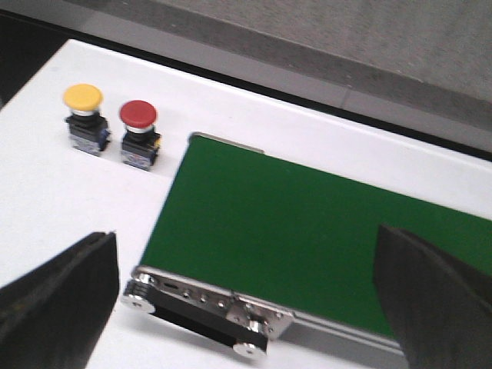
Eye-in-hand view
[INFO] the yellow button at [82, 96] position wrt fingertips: 16.5 centimetres to the left; 0.4 centimetres up; 30.1 centimetres forward
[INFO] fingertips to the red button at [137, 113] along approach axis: 29.4 centimetres
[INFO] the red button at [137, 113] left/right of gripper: Left
